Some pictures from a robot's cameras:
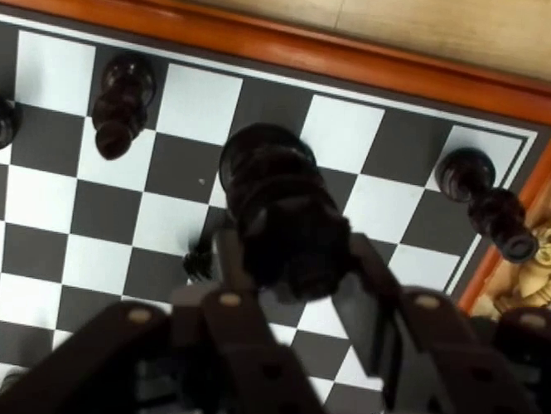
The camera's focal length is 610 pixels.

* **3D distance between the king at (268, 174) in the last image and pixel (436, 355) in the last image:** 8.6 centimeters
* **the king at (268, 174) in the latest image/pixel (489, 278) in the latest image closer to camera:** the king at (268, 174) in the latest image
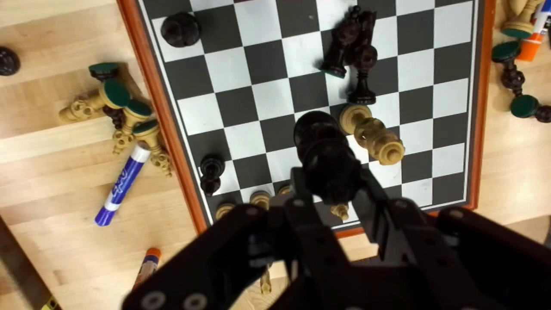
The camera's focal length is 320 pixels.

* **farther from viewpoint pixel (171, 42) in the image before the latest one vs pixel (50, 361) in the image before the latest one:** pixel (171, 42) in the image before the latest one
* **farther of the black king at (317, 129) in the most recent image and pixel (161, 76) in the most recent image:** pixel (161, 76) in the most recent image
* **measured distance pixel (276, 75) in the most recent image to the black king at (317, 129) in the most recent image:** 16.1 centimeters
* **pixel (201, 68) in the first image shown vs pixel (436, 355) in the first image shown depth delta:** 20.9 centimeters
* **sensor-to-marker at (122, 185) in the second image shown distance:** 35.8 centimeters
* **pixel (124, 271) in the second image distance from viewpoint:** 42.5 centimeters
